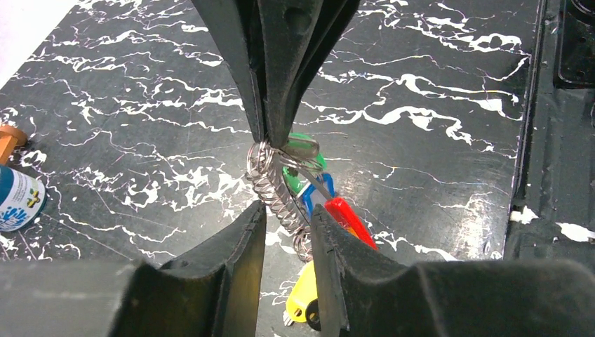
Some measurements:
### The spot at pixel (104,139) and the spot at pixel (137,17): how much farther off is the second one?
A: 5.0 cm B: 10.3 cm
B: 10.3 cm

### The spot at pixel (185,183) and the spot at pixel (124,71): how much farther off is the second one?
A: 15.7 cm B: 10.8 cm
B: 10.8 cm

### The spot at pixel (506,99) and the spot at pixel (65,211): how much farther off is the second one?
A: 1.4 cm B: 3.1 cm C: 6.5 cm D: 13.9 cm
C: 6.5 cm

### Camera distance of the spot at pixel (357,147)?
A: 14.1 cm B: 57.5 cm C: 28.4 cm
C: 28.4 cm

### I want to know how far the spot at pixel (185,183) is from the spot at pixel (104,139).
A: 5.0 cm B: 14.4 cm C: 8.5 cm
B: 14.4 cm

